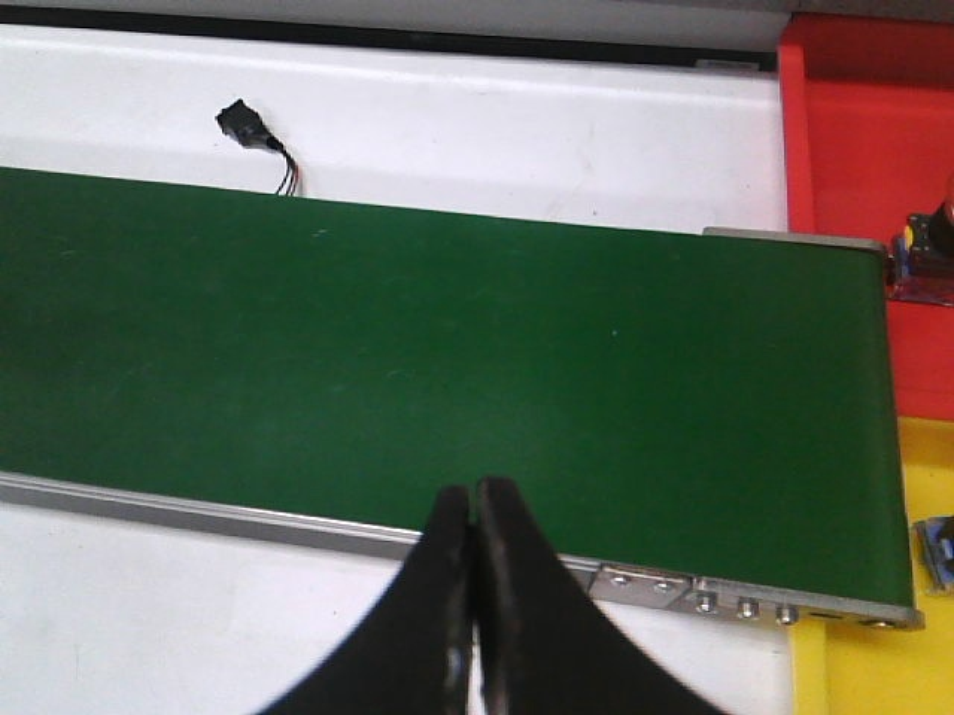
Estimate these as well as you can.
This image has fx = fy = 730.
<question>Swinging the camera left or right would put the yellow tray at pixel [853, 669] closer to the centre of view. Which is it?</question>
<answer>Right</answer>
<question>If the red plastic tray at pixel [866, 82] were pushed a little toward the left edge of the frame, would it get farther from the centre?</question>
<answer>No</answer>
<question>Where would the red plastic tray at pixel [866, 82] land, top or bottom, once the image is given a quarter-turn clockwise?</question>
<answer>Bottom</answer>
